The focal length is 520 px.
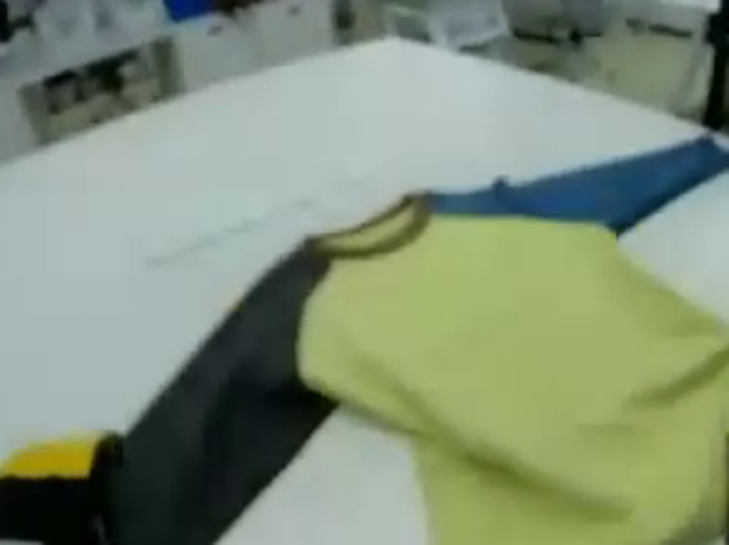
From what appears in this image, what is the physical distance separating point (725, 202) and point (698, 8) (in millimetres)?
1710

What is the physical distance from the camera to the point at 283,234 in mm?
545

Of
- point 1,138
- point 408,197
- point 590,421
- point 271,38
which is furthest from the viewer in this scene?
point 271,38

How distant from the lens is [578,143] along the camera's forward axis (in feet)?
2.11

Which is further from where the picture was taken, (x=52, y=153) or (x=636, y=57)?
(x=636, y=57)

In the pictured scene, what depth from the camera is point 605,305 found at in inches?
15.43

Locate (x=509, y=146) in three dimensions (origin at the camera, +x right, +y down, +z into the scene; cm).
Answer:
(19.1, -16.6, 65.7)

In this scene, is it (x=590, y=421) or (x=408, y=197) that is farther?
(x=408, y=197)

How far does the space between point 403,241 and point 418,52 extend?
753mm

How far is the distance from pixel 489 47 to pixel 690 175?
2.08 meters

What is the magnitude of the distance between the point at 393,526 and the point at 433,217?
13.00 inches

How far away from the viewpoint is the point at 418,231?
51.5cm

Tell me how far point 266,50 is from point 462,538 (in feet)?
7.89

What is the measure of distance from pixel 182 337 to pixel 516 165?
0.43 metres

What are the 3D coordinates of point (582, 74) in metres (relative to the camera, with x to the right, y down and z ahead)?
(1.449, -1.309, 3.088)

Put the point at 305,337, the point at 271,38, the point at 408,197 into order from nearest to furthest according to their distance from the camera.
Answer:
the point at 305,337, the point at 408,197, the point at 271,38

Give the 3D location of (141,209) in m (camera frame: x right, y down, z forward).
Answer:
(-0.293, -0.075, 0.634)

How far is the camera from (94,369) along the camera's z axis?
0.41 metres

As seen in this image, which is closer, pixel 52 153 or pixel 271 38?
pixel 52 153

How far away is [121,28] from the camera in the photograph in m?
2.04

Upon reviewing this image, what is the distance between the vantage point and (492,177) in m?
0.59

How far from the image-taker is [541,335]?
1.246ft

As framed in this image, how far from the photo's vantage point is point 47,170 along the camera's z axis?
0.81 meters
